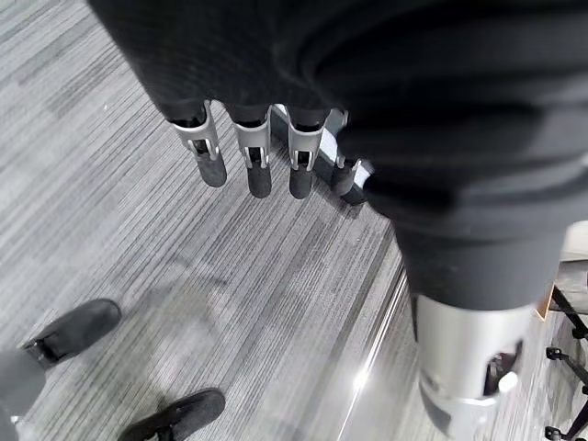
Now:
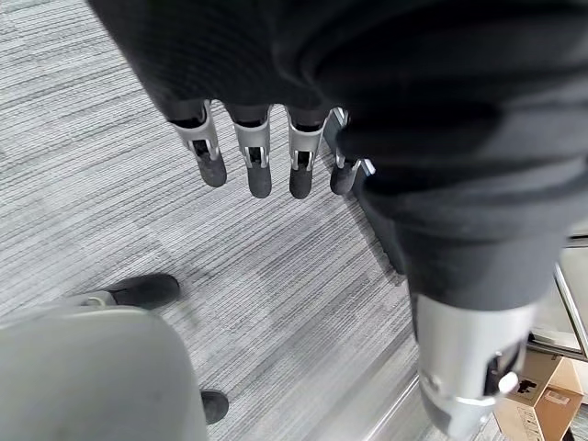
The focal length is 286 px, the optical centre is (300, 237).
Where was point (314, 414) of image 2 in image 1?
[315, 369]
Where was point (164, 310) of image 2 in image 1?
[115, 334]
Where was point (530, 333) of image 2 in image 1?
hidden
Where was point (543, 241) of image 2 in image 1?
on the gripper
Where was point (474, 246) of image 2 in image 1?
on the gripper
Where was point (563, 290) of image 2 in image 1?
hidden
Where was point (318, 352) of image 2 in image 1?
[297, 311]
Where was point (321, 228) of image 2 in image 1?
hidden
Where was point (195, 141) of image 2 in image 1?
on the gripper
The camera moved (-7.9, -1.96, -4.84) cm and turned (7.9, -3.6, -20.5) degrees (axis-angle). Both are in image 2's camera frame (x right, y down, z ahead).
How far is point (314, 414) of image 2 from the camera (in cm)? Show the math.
In image 1: (315, 369)
Lens distortion: small
With the camera's turn undone = (315, 369) rotated by (-7.9, 3.6, 20.5) degrees = (276, 419)
Shift in x = 276 - 314 = -38 px
Pixels from centre = 276 - 300 = -24 px
Depth = (focal length · move right - pixels from centre · move ahead) / shift = (286 · (-7.9) - (-24) · (-4.84)) / (-38) = (-2259.4 - 116.16) / (-38) = -2375.56 / (-38) = 62.5 cm
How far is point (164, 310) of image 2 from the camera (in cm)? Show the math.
In image 1: (115, 334)
Lens distortion: small
With the camera's turn undone = (115, 334) rotated by (-7.9, 3.6, 20.5) degrees = (104, 305)
Shift in x = 104 - 164 = -60 px
Pixels from centre = 104 - 300 = -196 px
Depth = (focal length · move right - pixels from centre · move ahead) / shift = (286 · (-7.9) - (-196) · (-4.84)) / (-60) = (-2259.4 - 948.64) / (-60) = -3208.04 / (-60) = 53.5 cm
